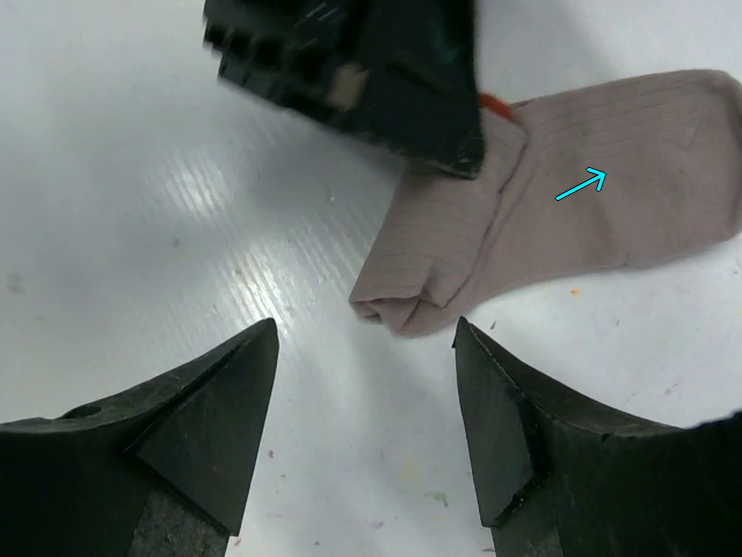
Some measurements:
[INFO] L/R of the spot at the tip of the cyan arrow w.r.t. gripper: right
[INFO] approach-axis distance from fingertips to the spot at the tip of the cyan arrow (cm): 8.3
